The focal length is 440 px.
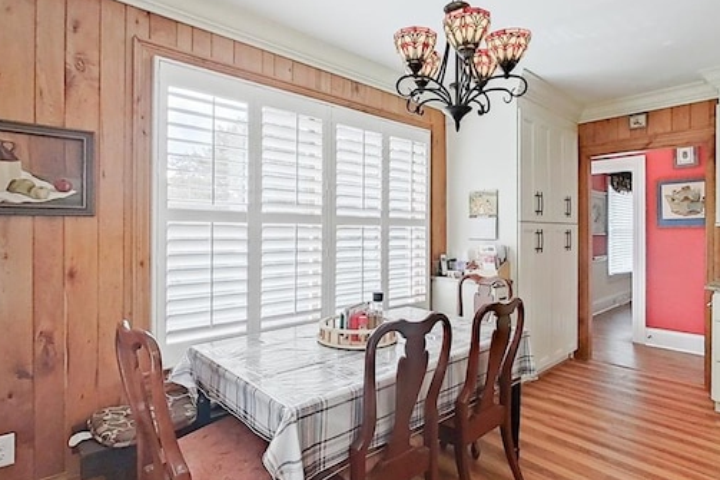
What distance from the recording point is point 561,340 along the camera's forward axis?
4220mm

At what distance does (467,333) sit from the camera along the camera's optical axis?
2.47 meters

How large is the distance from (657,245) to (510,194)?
272 cm

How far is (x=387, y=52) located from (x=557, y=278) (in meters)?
2.60

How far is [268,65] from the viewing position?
111 inches

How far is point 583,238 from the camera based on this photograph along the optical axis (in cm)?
446

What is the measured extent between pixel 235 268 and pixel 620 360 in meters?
4.04

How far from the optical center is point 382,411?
1.79 meters

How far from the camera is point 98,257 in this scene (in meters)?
2.22

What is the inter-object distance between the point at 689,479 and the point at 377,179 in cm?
264

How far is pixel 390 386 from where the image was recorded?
181 cm

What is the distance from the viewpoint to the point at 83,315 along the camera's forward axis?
219cm

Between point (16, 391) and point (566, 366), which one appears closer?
point (16, 391)

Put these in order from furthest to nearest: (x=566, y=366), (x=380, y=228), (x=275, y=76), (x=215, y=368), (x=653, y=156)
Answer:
1. (x=653, y=156)
2. (x=566, y=366)
3. (x=380, y=228)
4. (x=275, y=76)
5. (x=215, y=368)

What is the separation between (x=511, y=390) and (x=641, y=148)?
289 centimetres

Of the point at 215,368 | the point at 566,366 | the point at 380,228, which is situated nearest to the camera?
the point at 215,368

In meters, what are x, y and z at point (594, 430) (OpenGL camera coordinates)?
(1.56, -1.26, -2.92)

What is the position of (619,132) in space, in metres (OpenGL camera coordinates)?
(2.49, 1.03, -4.15)

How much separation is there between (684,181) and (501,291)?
3.07m

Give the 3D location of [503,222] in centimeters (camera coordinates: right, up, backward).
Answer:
(123, 15, -375)

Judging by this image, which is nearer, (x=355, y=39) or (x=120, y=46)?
(x=120, y=46)

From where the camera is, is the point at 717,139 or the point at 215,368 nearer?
the point at 215,368

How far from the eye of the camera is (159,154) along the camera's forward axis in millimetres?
2352
